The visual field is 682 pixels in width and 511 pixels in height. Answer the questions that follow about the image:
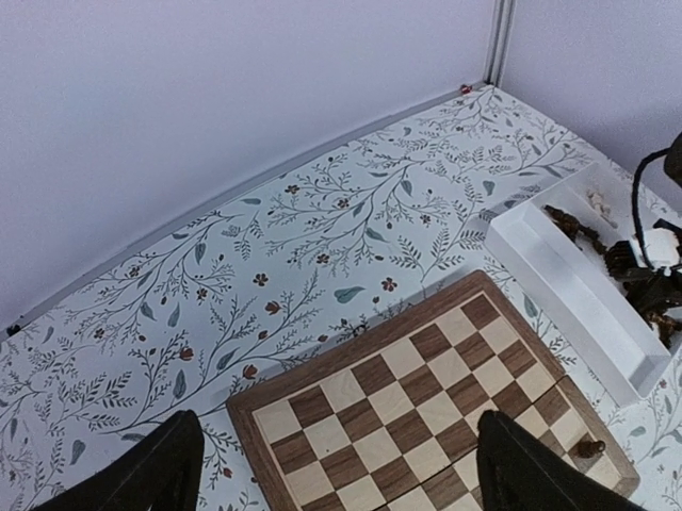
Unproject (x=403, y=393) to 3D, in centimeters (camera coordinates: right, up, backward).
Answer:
(5.6, -12.3, -29.2)

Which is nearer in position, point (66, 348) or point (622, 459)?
point (622, 459)

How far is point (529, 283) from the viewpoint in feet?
1.19

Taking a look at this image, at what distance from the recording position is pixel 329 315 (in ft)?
1.21

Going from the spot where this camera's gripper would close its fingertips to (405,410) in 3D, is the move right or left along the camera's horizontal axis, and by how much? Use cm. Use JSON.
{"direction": "right", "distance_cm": 5.7}

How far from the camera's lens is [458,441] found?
0.26 m

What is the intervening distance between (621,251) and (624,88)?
1.399ft

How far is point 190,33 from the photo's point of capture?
13.21 inches

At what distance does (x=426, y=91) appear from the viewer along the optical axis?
0.63m

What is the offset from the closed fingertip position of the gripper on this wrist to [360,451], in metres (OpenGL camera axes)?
(0.018, -0.112, -0.170)

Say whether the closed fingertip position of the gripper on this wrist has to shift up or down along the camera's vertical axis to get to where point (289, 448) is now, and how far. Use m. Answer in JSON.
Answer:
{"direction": "down", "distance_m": 0.112}

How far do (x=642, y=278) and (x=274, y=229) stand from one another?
41.2cm

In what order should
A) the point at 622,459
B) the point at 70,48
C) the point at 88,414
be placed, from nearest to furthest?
the point at 622,459, the point at 70,48, the point at 88,414

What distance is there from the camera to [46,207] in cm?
34.6

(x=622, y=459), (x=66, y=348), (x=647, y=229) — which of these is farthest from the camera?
(x=647, y=229)

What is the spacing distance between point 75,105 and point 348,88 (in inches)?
15.31

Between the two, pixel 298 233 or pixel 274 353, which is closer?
pixel 274 353

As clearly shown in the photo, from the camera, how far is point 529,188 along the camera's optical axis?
1.539ft

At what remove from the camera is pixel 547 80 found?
1.953 ft

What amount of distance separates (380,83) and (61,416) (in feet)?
2.15

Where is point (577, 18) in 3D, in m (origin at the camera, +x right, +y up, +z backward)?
(0.433, 0.420, -0.465)

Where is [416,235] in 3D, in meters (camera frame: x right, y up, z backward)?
(0.094, 0.017, -0.427)

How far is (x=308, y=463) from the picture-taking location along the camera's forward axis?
0.852ft

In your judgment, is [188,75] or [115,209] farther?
[115,209]

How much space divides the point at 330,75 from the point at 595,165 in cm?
42.6

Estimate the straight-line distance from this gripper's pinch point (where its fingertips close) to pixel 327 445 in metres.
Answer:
0.21

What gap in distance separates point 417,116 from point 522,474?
59.8cm
